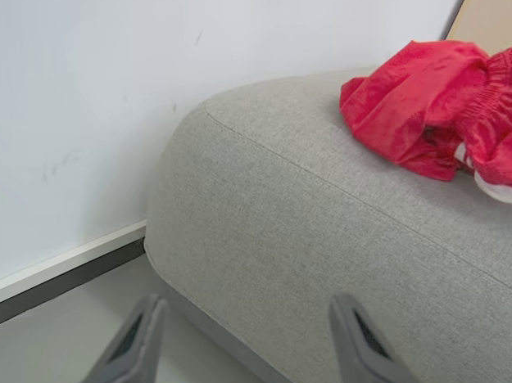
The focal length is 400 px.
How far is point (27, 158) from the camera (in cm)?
44.0
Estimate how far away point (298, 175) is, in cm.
37.9
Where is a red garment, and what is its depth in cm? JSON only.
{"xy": [450, 100], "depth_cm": 34.2}
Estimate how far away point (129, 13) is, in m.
0.442
